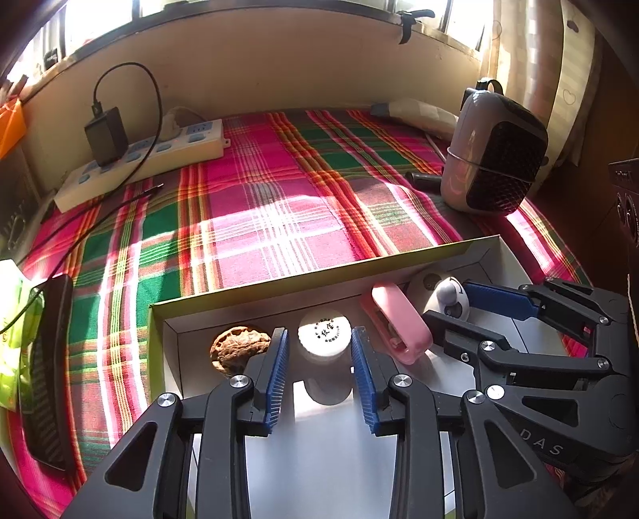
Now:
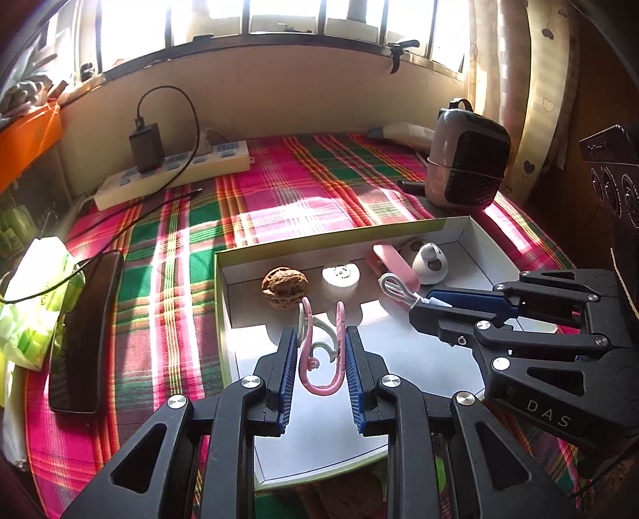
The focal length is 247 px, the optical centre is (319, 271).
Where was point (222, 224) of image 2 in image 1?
[178, 237]
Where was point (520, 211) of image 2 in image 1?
[541, 215]
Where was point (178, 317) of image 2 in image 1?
[126, 374]
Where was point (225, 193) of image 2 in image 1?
[187, 190]
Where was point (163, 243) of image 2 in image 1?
[113, 263]
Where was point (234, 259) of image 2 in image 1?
[177, 310]
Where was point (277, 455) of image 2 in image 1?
out of view
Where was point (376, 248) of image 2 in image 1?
[376, 292]
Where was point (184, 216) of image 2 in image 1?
[138, 225]
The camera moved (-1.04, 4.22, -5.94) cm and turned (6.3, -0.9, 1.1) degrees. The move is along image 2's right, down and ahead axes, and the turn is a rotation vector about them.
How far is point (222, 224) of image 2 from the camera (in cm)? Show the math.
Match in image 1: (178, 237)
Lens distortion: too large to triangulate
Depth ≈ 23.3 cm
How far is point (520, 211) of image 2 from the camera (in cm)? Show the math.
Match in image 1: (541, 215)
Lens distortion: too large to triangulate
Depth ≈ 33.2 cm
